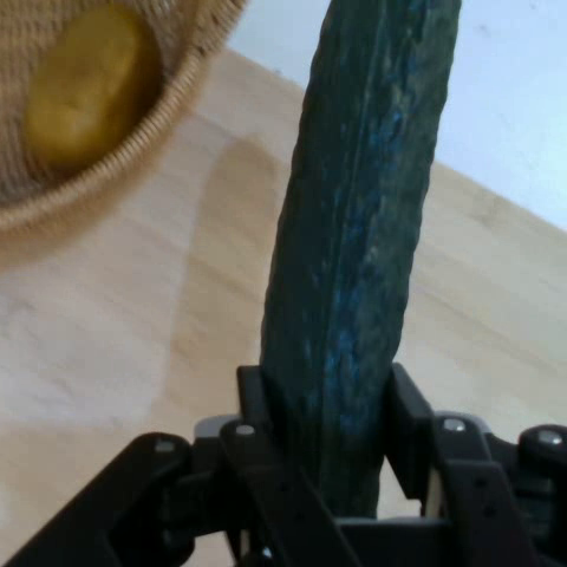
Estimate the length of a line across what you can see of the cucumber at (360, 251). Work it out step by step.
Real size ≈ 3.2 cm
Edge pixels: (276, 237), (413, 260)
Apparent size = √((413 - 276)² + (260 - 237)²) = 139 px
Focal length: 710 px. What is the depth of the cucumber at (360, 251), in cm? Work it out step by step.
Depth = focal length × real size / apparent size = 710 × 3.2 / 139 = 16.3 cm
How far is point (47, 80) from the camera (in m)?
0.343
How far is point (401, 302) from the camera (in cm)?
16.5
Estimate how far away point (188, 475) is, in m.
0.136
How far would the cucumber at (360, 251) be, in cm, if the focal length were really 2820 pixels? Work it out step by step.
Depth = focal length × real size / apparent size = 2820 × 3.2 / 139 = 64.9 cm
